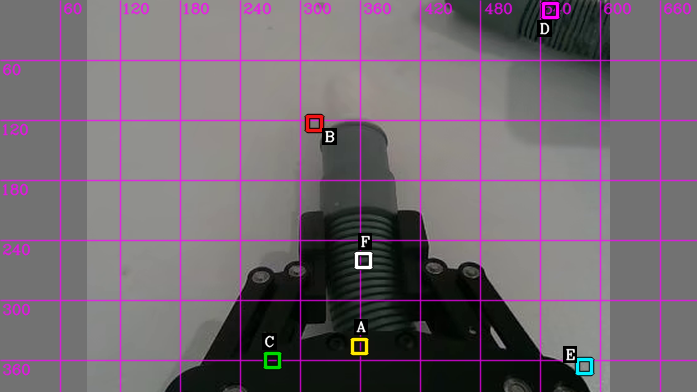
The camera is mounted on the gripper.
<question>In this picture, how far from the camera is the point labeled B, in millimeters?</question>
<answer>216 mm</answer>
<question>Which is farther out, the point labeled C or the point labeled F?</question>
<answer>the point labeled F</answer>
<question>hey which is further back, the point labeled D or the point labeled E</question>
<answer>the point labeled D</answer>
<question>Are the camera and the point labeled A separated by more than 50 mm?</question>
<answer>yes</answer>
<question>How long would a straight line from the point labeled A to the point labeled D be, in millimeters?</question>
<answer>181 mm</answer>
